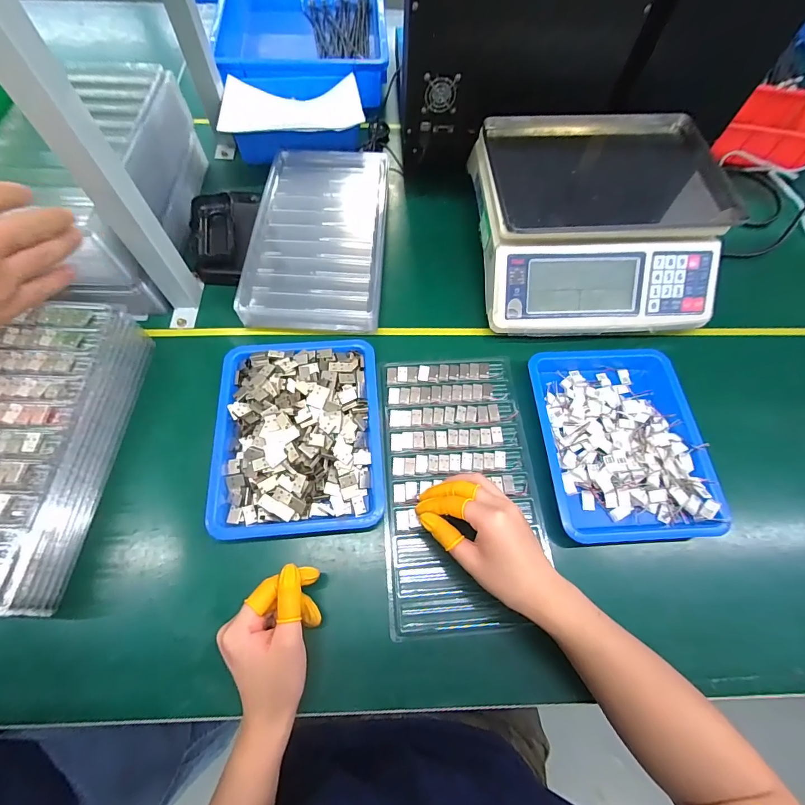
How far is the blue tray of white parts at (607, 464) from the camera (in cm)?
43.6
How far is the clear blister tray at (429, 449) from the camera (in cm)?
42.4
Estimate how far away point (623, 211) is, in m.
0.464
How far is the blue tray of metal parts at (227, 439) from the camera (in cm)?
42.2
